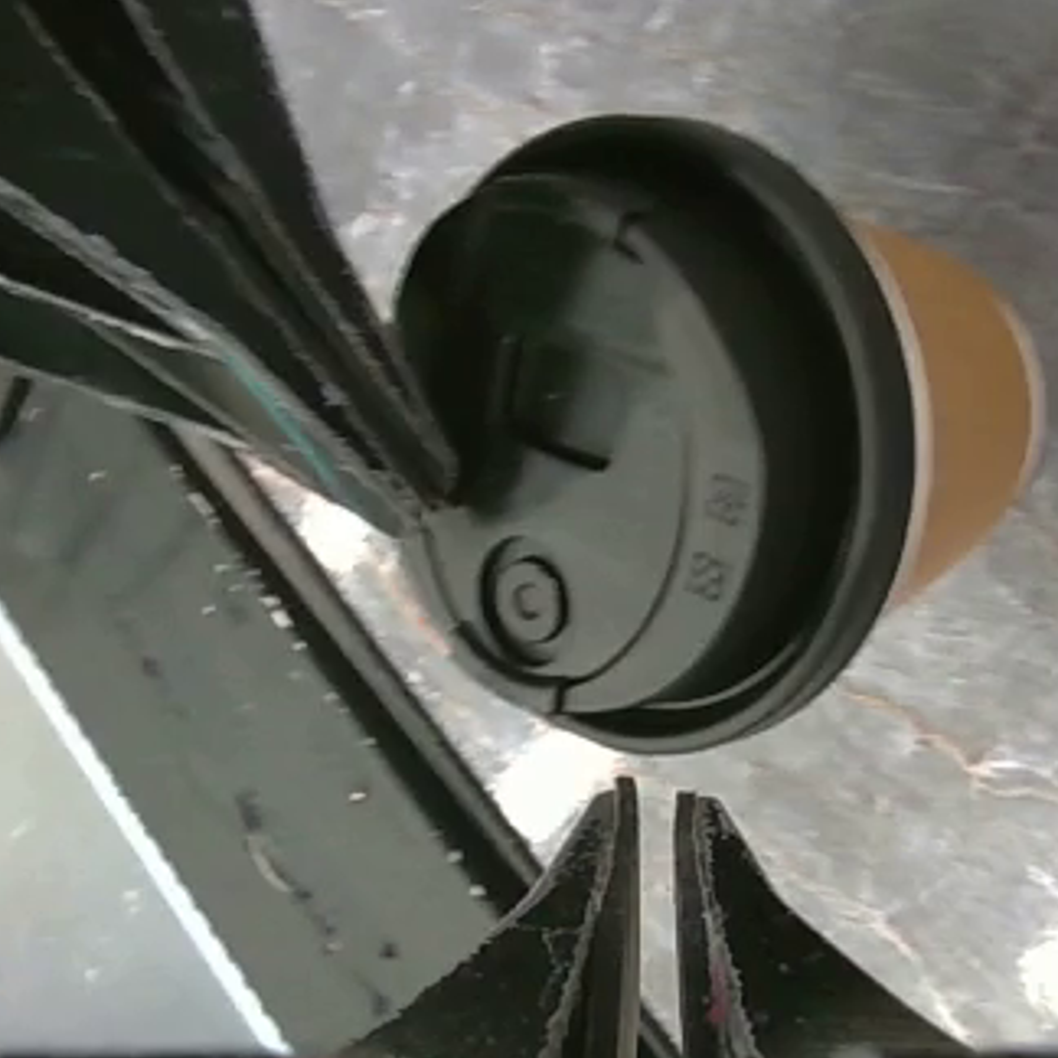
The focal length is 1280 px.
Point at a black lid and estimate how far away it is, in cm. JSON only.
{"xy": [654, 351], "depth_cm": 15.6}
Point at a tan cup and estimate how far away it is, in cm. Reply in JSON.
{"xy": [981, 416], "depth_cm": 20.3}
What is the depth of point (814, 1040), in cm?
8.4
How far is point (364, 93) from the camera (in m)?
0.321
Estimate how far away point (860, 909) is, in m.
0.288
